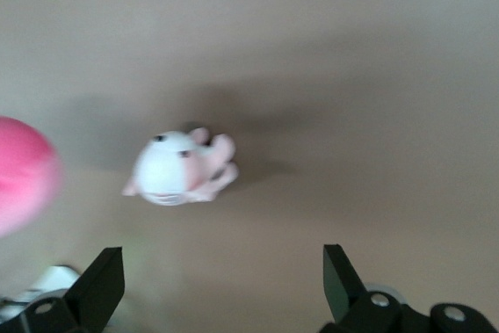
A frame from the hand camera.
- lateral move to align with the pink toy seen at (178,170): 8.3 cm left
- remaining end effector advance to the pink toy seen at (178,170): 32.1 cm
